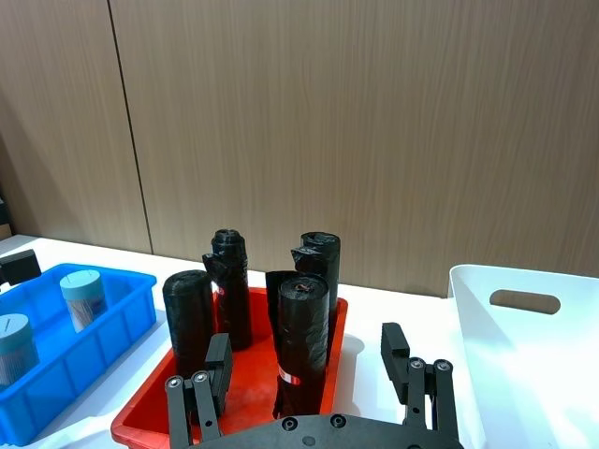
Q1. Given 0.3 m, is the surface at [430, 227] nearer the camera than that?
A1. no

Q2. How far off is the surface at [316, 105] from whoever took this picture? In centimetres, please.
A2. Maybe 55.8 cm.

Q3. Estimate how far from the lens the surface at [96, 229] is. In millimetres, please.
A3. Approximately 793 mm.

